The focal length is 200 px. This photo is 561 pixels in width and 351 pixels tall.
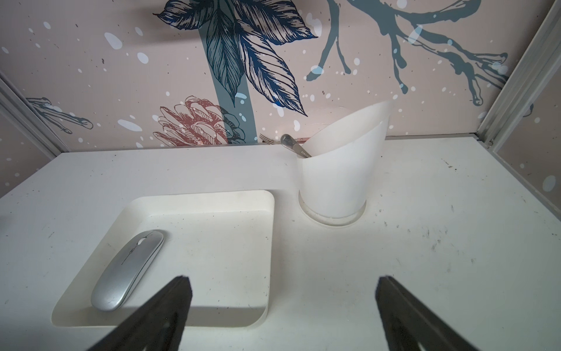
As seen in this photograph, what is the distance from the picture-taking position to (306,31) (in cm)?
38.8

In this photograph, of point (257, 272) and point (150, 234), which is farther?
point (150, 234)

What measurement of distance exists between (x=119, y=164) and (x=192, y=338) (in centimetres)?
46.9

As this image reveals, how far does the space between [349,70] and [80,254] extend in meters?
0.60

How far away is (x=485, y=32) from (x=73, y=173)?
0.96 meters

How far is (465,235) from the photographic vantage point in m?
0.31

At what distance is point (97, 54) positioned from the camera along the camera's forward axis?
0.43 metres

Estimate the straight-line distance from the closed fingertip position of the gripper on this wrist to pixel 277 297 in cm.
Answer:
19.8

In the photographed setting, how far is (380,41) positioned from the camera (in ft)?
1.29

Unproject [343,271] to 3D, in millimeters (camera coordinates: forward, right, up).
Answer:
(282, 90, -131)

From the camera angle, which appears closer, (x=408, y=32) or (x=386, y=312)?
(x=386, y=312)

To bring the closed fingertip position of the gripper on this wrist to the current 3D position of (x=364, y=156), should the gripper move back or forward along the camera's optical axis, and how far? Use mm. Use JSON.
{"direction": "forward", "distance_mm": 142}

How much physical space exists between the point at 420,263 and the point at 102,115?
2.482 feet

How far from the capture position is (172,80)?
0.46m

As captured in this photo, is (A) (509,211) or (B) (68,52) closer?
(A) (509,211)

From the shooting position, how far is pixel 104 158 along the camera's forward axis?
1.750 feet

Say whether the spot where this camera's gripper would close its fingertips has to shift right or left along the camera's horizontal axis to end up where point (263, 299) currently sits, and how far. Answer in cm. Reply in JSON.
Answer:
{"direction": "left", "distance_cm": 2.3}

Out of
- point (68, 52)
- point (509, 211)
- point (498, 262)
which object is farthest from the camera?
point (68, 52)

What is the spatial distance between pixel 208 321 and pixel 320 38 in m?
0.48

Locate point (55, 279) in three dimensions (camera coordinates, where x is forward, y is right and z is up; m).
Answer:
(0.303, -0.347, -0.151)

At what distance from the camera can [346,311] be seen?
0.25 metres

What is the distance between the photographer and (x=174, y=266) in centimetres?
30.2

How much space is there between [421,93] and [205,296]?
0.57 metres

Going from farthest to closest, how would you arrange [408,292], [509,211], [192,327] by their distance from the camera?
[509,211]
[192,327]
[408,292]

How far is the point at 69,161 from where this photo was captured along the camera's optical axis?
537mm

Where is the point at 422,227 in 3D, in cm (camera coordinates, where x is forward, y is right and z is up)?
(32.3, 23.3, -8.2)

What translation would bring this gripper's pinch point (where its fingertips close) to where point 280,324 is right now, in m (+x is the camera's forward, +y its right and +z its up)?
(0.148, 0.000, -0.123)
